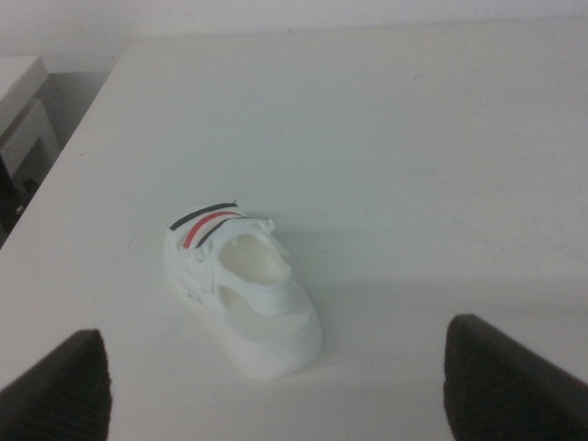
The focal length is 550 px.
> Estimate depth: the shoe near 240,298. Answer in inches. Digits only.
10.2
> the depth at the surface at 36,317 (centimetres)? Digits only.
29.4
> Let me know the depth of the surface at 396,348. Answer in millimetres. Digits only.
265
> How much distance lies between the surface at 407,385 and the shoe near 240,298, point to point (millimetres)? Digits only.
84
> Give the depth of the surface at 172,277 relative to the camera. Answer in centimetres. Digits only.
29.8
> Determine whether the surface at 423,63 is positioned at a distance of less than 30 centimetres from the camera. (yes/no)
no
